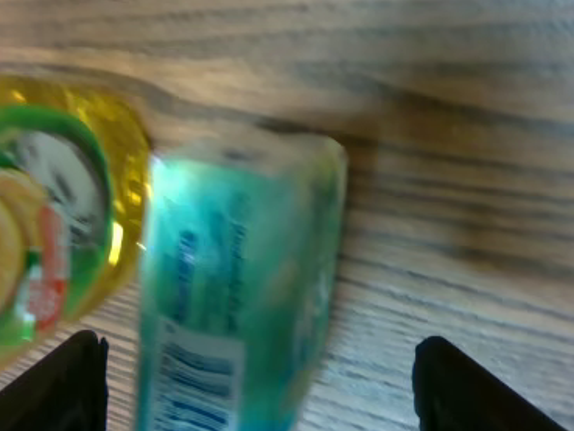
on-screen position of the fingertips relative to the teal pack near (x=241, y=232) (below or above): below
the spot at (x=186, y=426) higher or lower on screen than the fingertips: lower
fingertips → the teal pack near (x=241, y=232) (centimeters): 3
